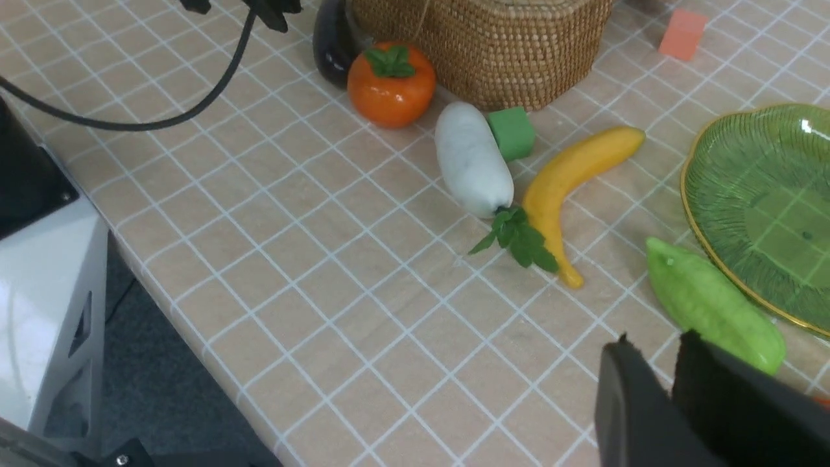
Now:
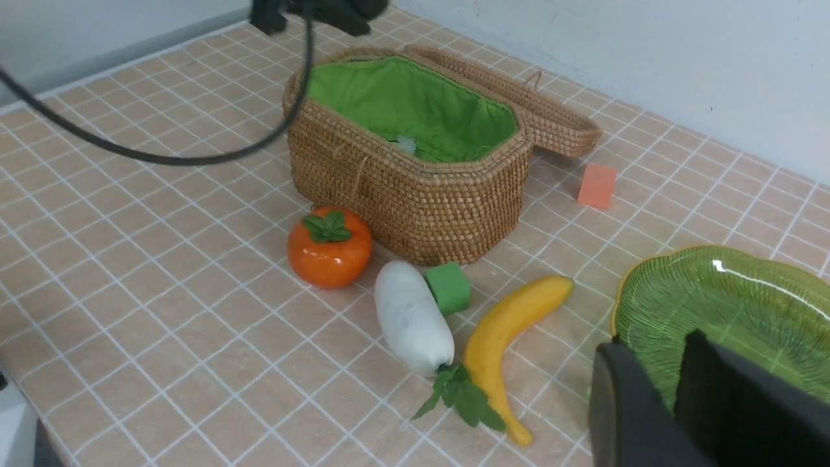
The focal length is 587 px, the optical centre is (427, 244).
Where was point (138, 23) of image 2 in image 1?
out of view
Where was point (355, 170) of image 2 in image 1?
[421, 0]
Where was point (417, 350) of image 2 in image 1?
[477, 191]
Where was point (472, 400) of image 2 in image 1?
[528, 241]
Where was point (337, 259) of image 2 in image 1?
[399, 97]
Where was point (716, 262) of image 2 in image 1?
[802, 122]
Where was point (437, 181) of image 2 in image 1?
[512, 14]
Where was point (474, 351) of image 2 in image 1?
[534, 196]
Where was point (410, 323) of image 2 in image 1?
[471, 162]
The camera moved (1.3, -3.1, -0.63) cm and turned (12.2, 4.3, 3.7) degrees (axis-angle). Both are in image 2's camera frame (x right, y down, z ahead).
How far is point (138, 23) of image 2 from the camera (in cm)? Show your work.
In image 1: out of view, so can't triangulate
Estimated depth ~ 96.9 cm
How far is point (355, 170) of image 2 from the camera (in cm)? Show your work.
In image 1: (421, 0)
Lens distortion: small
Without the rotation = (421, 0) rotated by (-12.2, -4.3, -3.7) degrees = (367, 138)
Parallax in y = 138 - 170 = -32 px
Pixels from centre = 138 - 244 = -106 px
Depth = (focal length * move down - pixels from centre * move ahead) / parallax = (587 * (-3.1) - (-106) * (-0.63)) / (-32) = (-1819.7 - 66.78) / (-32) = -1886.48 / (-32) = 59.0 cm
